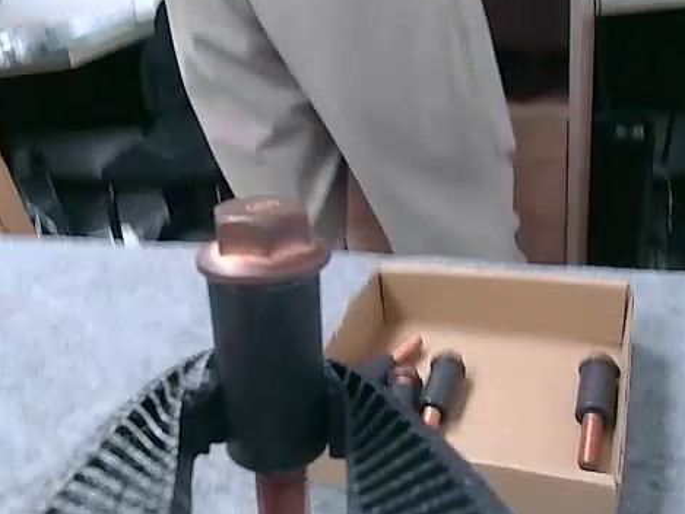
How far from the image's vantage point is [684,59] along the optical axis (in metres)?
1.192

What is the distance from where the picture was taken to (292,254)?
0.112 metres

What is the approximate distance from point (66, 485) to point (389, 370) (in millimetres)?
297

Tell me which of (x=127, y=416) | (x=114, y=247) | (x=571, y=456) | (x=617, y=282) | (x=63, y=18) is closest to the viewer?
(x=127, y=416)

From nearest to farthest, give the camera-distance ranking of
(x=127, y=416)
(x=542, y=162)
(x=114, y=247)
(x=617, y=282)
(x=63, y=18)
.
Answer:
(x=127, y=416), (x=617, y=282), (x=114, y=247), (x=542, y=162), (x=63, y=18)

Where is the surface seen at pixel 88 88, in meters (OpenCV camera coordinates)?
(-0.727, -0.482, 1.892)

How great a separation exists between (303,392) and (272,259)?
0.087ft

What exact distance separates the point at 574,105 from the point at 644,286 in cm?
58.0

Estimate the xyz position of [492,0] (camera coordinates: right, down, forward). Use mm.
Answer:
(219, -373, 989)

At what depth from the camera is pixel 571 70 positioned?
0.939 meters

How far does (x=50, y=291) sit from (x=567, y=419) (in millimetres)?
435

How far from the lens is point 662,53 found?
1.178 meters

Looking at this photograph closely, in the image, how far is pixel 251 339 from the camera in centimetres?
11.2

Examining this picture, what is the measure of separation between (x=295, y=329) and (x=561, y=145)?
915 mm

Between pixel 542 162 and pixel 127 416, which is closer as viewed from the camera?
pixel 127 416

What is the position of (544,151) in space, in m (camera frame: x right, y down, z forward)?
(0.287, -0.151, 0.965)

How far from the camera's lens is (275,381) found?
0.381ft

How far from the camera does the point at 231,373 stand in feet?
0.383

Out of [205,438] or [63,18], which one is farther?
[63,18]

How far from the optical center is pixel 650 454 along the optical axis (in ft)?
1.010

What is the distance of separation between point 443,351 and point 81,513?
0.329 m

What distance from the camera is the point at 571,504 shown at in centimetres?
27.1

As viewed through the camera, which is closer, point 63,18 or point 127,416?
point 127,416
